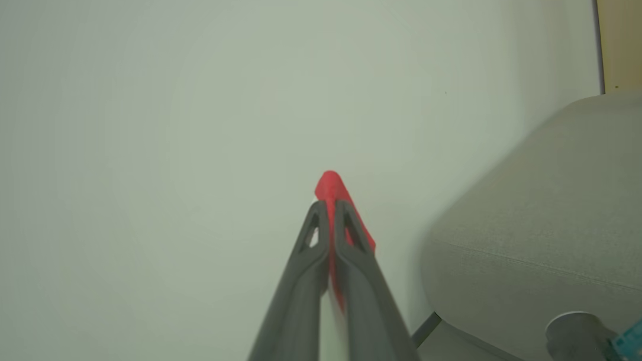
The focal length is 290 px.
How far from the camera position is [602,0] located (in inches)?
48.20

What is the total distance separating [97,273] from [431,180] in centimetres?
68.4

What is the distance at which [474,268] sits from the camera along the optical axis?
0.56m

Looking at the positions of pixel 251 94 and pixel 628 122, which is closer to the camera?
pixel 251 94

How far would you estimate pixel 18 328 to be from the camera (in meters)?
0.36

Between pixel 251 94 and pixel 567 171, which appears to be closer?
pixel 251 94

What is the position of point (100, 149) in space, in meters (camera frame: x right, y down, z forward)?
(-0.288, -0.041, 0.382)

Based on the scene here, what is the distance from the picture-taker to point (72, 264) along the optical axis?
385 mm

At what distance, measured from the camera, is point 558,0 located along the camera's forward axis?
99.2cm

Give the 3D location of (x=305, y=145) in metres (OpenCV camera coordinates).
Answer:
(-0.029, -0.064, 0.536)

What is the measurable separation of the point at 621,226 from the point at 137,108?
0.75 meters

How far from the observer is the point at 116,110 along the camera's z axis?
383mm

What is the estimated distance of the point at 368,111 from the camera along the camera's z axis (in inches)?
23.70

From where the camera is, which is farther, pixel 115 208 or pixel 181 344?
pixel 181 344

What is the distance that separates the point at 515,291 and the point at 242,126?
0.55 meters

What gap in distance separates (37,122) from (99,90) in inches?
3.04

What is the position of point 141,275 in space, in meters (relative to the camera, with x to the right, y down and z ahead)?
(-0.259, 0.138, 0.429)

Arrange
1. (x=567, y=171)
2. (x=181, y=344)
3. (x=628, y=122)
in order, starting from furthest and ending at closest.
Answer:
(x=628, y=122) > (x=567, y=171) > (x=181, y=344)

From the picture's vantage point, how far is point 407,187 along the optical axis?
689mm

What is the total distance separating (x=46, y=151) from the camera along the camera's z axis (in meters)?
0.35

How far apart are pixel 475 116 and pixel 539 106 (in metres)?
0.42

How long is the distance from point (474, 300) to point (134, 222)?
62.6 cm

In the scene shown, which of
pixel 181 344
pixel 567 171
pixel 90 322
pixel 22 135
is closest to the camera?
pixel 22 135
